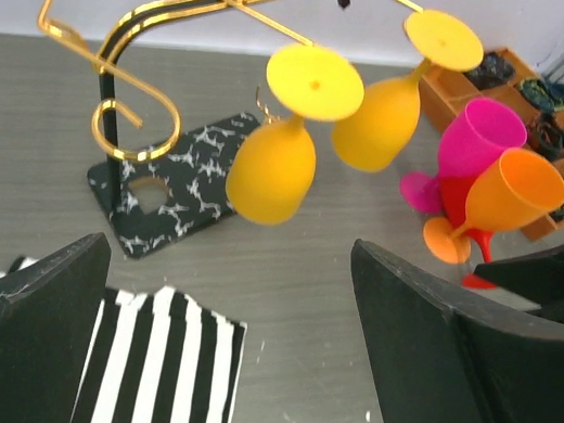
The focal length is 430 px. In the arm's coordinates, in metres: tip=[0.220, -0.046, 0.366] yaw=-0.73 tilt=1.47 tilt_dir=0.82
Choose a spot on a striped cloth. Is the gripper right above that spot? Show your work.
Striped cloth: pixel (162, 370)
Where the gripper would land: (174, 395)
Error right in the image: about -0.014 m
Error up in the image: about 0.025 m
Image right, in the arm's axes = (cos(yaw), sin(yaw)) = (cos(-0.73), sin(-0.73)) = (0.745, -0.667)
Image up, in the arm's axes = (-sin(yaw), cos(yaw)) = (0.667, 0.745)
Move = error right * image right + error up * image up = -0.014 * (0.745, -0.667) + 0.025 * (0.667, 0.745) = (0.006, 0.028) m
Goal = tip + move = (0.220, -0.046) + (0.006, 0.028) = (0.226, -0.018) m
Distance to move = sqrt(0.006^2 + 0.028^2) = 0.029 m
Lined up (within 0.02 m)? 0.029 >= 0.02, so no
